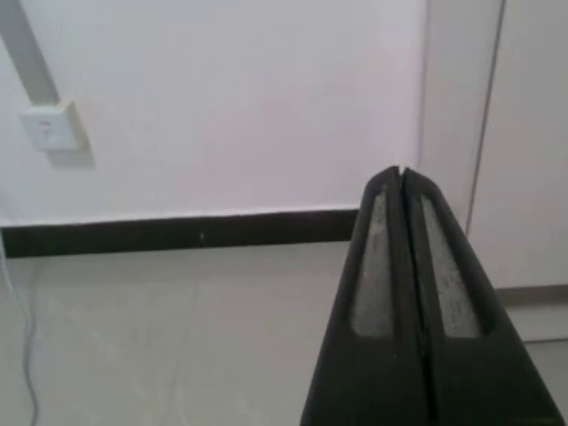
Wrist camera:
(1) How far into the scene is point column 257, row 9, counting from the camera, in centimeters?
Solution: About 62.7 cm from the camera.
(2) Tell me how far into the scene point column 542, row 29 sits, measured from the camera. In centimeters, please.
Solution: Maybe 38.4 cm.
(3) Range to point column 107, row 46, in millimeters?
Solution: Its depth is about 664 mm.
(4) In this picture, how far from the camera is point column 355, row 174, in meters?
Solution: I'd estimate 0.760 m.
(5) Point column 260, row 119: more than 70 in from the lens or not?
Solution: no
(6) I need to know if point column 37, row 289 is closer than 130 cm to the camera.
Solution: yes
